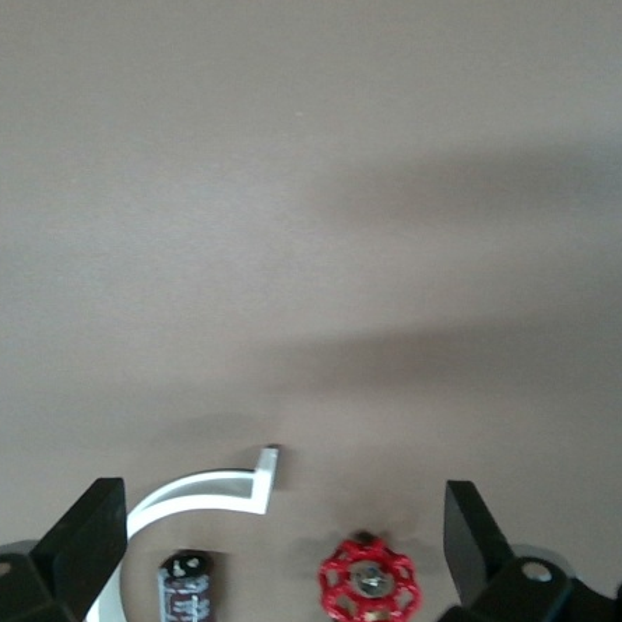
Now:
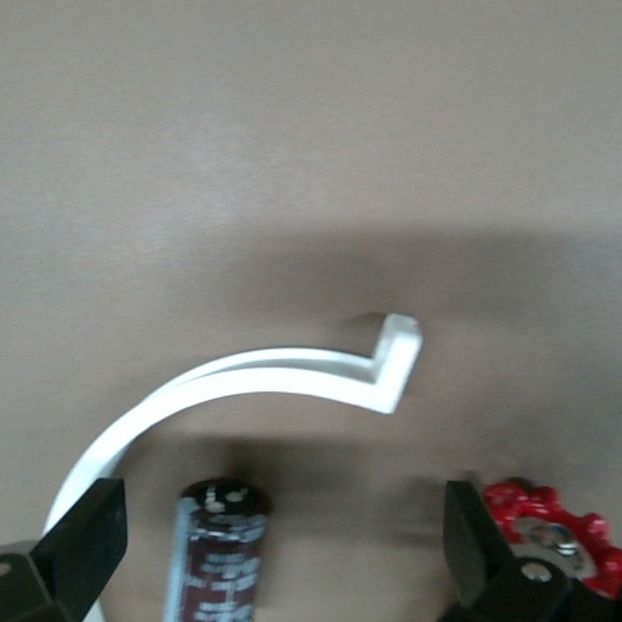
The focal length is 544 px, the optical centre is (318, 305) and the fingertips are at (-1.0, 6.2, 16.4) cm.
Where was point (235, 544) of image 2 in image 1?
[190, 595]
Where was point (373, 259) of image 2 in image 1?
[249, 413]
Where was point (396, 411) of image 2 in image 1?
[267, 512]
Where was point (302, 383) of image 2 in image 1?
[212, 502]
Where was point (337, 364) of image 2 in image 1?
[237, 480]
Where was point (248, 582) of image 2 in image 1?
[203, 614]
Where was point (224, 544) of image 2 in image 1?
[184, 595]
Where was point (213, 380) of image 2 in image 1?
[159, 507]
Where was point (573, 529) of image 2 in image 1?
[386, 566]
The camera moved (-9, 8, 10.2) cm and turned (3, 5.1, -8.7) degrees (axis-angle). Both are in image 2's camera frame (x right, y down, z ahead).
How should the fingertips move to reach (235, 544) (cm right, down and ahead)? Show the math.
Same point in image 1: (190, 595)
Lens distortion: small
Without the rotation = (190, 595) rotated by (-3, -5.1, 8.7) degrees = (85, 614)
Shift in x = 85 - 235 = -150 px
Pixels from centre = 85 - 318 = -233 px
Depth = (focal length * move right - pixels from centre * move ahead) / shift = (544 * (-9) - (-233) * 10.2) / (-150) = (-4896 - (-2376.6)) / (-150) = -2519.4 / (-150) = 16.8 cm
Right of the camera = (x - centre x) * depth / focal length = (235 - 318) * 16.8 / 544 = -2.6 cm
Down from the camera = (y - centre y) * depth / focal length = (544 - 305) * 16.8 / 544 = 7.4 cm
From the fingertips = (right, down, depth) - fingertips = (-2.6, 7.4, 16.8) - (-1.0, 6.2, 16.4) = (-1.6, 1.2, 0.4) cm
If I closed now, would that point be between the fingertips? maybe
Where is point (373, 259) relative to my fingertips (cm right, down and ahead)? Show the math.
Same point in image 1: (249, 413)
Lens distortion: small
Without the rotation = (249, 413) rotated by (-3, -5.1, 8.7) degrees = (180, 429)
Shift in x = 180 - 373 = -193 px
Pixels from centre = 180 - 318 = -138 px
Depth = (focal length * move right - pixels from centre * move ahead) / shift = (544 * (-9) - (-138) * 10.2) / (-193) = (-4896 - (-1407.6)) / (-193) = -3488.4 / (-193) = 18.1 cm
Right of the camera = (x - centre x) * depth / focal length = (373 - 318) * 18.1 / 544 = 1.8 cm
Down from the camera = (y - centre y) * depth / focal length = (259 - 305) * 18.1 / 544 = -1.5 cm
From the fingertips = (right, down, depth) - fingertips = (1.8, -1.5, 18.1) - (-1.0, 6.2, 16.4) = (2.8, -7.7, 1.7) cm
If I closed now, would that point be between the fingertips? no
